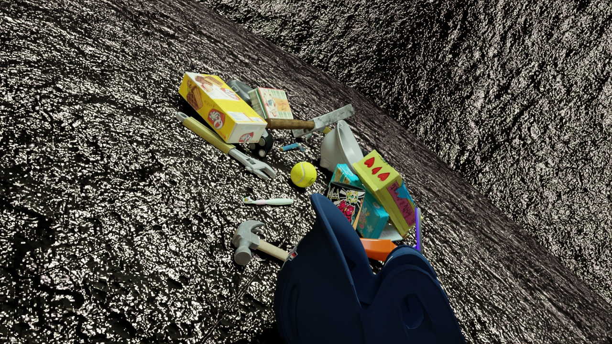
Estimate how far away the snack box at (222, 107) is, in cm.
110.8
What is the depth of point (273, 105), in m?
1.403
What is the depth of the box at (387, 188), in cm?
112.8
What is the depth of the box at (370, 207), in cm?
114.9
